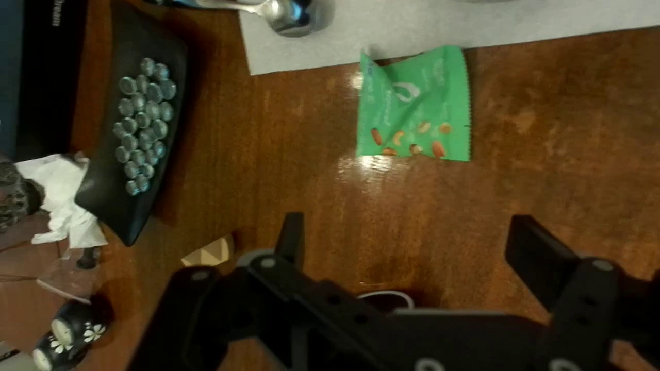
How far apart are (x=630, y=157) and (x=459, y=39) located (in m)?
0.144

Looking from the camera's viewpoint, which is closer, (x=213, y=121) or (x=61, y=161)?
(x=213, y=121)

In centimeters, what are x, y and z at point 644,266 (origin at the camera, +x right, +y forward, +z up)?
(22.5, 27.3, -5.7)

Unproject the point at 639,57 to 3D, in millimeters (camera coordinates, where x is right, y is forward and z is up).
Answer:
(197, 244, 83)

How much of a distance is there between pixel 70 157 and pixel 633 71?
1.929ft

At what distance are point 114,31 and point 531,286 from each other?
0.432 metres

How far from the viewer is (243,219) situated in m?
0.410

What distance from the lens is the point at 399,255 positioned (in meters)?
0.347

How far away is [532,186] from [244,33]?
28.0 cm

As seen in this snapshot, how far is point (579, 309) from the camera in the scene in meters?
0.088

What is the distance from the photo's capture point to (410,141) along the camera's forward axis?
30.4cm

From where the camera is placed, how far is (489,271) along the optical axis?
318 millimetres

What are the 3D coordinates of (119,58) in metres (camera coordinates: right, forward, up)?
(-0.225, 0.401, 0.136)

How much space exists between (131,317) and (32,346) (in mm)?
303

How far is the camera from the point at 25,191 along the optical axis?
1.616 feet

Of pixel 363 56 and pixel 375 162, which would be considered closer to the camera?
pixel 363 56

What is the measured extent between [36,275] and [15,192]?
0.583 feet

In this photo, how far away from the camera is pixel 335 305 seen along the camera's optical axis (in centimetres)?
8.9

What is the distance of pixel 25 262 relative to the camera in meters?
0.599

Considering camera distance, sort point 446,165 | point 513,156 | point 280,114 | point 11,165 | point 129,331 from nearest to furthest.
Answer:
point 513,156
point 446,165
point 280,114
point 11,165
point 129,331

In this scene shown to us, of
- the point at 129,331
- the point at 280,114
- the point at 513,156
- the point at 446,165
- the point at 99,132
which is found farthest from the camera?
the point at 129,331

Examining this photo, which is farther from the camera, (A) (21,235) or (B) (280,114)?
(A) (21,235)

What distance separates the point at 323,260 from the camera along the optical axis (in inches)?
15.06
